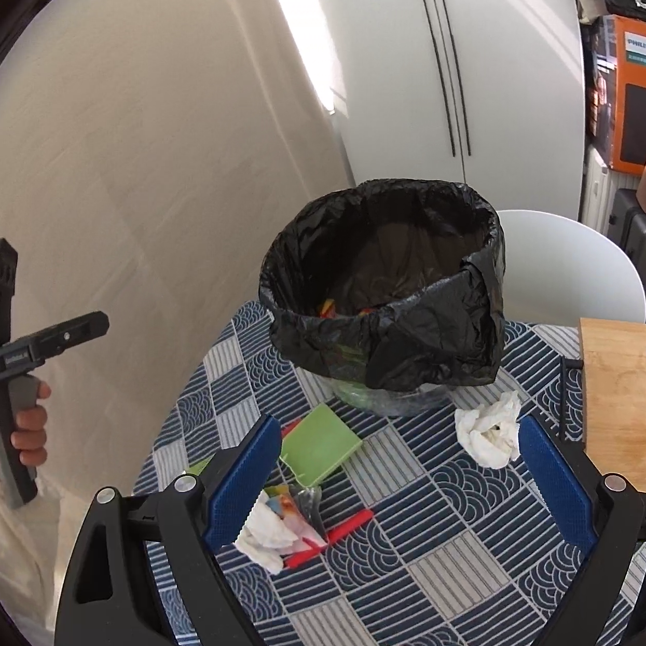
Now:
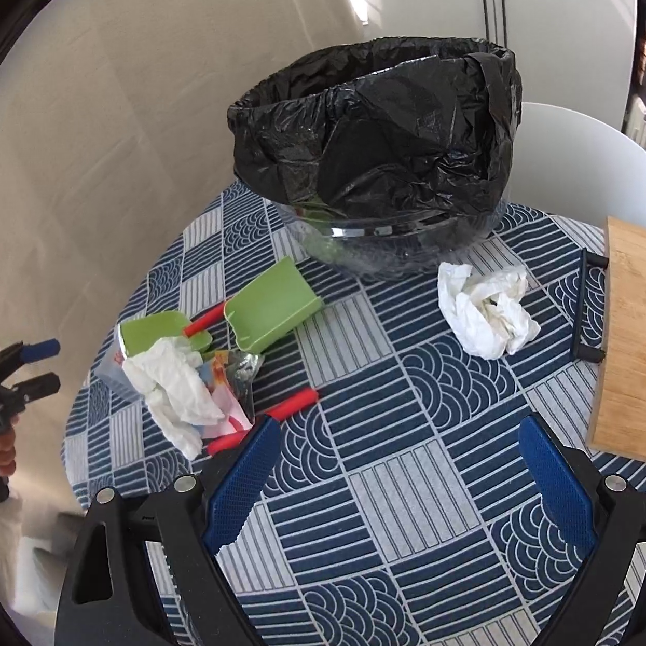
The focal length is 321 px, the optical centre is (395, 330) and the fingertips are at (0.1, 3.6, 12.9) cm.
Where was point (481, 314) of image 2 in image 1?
[489, 440]
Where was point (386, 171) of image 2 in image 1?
[414, 361]
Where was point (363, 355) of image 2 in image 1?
[402, 477]
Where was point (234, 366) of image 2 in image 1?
[296, 496]
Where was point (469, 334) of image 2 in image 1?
[482, 456]
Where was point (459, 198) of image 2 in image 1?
[470, 377]
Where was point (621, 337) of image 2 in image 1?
[598, 428]
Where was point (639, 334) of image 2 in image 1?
[612, 422]
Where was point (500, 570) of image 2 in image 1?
[530, 608]
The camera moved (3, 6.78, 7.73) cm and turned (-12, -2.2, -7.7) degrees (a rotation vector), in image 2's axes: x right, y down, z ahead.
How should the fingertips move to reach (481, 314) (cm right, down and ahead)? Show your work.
Match in image 1: (489, 440)
Lens distortion: too large to triangulate
Depth by eye ≈ 21.6 cm
Right of the camera = (x − centre x) × depth ÷ focal length = (481 − 395) × 21.6 ÷ 321 = 5.8 cm
Down from the camera = (y − centre y) × depth ÷ focal length = (314 − 330) × 21.6 ÷ 321 = -1.1 cm
Offset = (right, down, depth) − fingertips = (5.8, -1.1, 21.6) − (0.1, 3.6, 12.9) = (5.7, -4.7, 8.7) cm
Would the fingertips close on that exact spot? no
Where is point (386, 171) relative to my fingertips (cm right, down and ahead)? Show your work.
Match in image 1: (414, 361)
Lens distortion: too large to triangulate
Depth by eye ≈ 16.8 cm
Right of the camera ≈ -0.5 cm
Down from the camera ≈ -9.1 cm
Offset = (right, down, depth) − fingertips = (-0.5, -9.1, 16.8) − (0.1, 3.6, 12.9) = (-0.6, -12.7, 3.9) cm
Would the fingertips close on that exact spot? no
